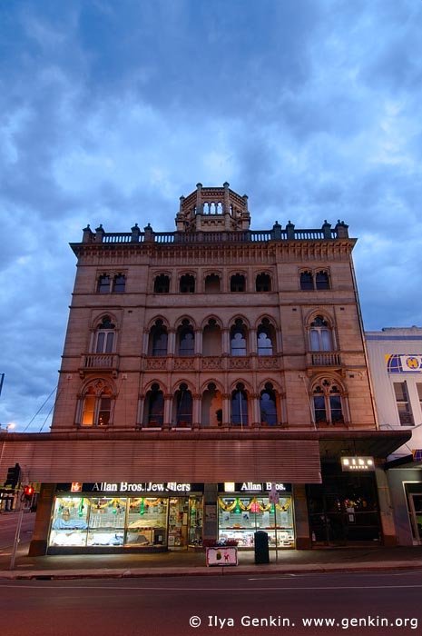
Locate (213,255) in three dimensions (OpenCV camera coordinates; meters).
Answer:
(0.20, -4.47, 29.41)

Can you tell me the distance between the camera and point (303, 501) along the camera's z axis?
22.2 metres

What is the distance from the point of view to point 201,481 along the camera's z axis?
19953 millimetres

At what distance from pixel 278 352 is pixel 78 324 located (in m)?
13.3

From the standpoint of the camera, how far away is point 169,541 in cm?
2219

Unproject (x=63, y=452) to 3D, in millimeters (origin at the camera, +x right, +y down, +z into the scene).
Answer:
(-7537, 6866, 20859)

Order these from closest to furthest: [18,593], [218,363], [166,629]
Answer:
1. [166,629]
2. [18,593]
3. [218,363]

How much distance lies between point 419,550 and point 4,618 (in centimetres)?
1944

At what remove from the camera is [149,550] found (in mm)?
21781

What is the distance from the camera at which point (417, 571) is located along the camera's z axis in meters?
14.8

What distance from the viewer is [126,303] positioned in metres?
28.0

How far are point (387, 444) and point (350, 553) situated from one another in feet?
18.3

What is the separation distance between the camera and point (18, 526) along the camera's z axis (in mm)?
17453

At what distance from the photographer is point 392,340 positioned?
88.5ft

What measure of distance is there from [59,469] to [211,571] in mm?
9296

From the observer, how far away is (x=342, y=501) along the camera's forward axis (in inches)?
915

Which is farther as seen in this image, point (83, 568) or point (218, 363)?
point (218, 363)

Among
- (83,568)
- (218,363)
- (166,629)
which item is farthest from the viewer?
(218,363)

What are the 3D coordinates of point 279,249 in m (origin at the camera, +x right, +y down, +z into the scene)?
(4.91, -4.88, 29.14)

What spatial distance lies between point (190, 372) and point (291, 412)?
21.8 ft

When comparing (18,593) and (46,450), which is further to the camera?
(46,450)

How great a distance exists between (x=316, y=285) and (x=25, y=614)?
78.2ft

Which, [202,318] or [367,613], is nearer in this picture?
[367,613]
